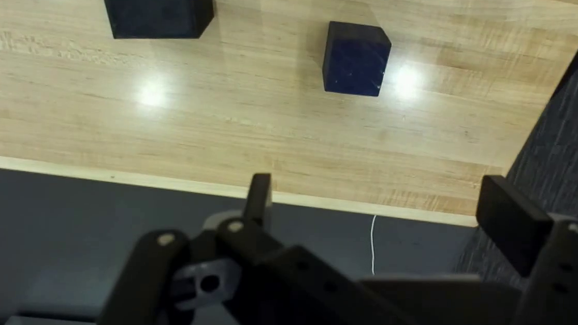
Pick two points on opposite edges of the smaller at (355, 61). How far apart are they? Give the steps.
Real size ≈ 6.4 cm
Edges: (351, 93), (361, 24)
Apparent size = √((361 − 351)² + (93 − 24)²) = 70 px
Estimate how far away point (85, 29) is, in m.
0.36
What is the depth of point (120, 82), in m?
0.39
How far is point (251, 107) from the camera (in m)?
0.40
